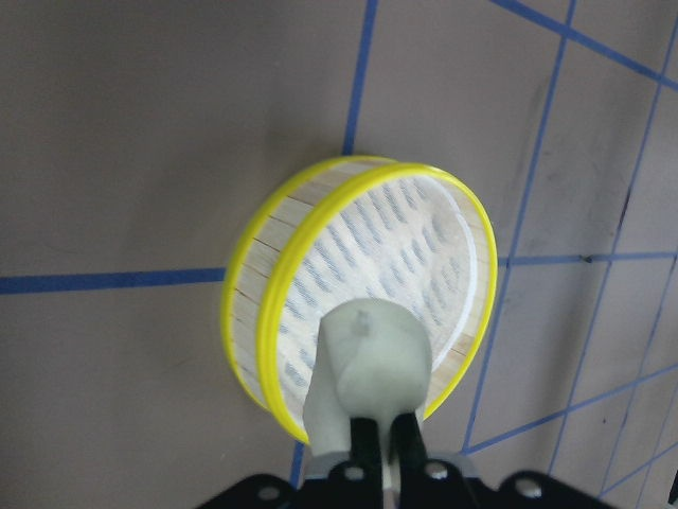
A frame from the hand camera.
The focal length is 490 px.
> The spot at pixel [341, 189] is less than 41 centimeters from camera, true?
Yes.
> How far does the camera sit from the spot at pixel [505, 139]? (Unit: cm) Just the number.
47.1
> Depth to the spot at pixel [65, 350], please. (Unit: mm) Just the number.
287
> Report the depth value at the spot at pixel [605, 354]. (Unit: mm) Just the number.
757
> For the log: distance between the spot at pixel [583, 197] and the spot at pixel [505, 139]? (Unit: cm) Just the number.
18.0
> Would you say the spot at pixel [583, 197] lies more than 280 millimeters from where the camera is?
Yes.
